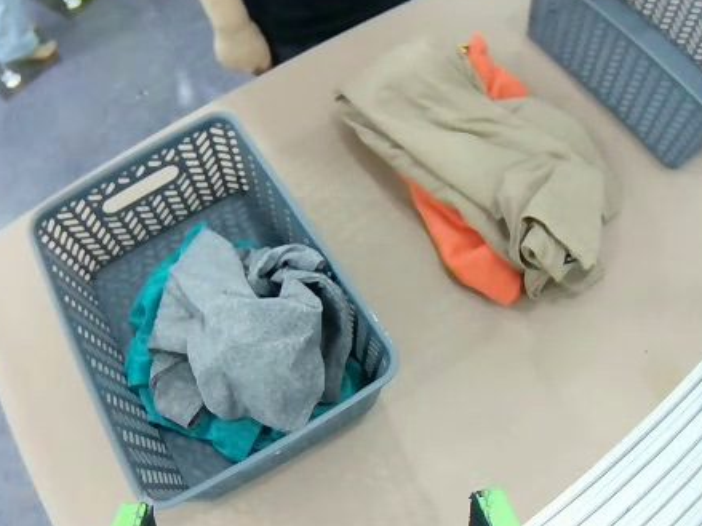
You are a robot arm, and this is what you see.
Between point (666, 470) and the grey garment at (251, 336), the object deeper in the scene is point (666, 470).
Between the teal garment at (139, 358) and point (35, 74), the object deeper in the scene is point (35, 74).
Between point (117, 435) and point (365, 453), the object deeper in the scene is point (365, 453).
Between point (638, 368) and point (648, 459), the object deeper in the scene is point (648, 459).
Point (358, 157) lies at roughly 65.1 cm from the camera.
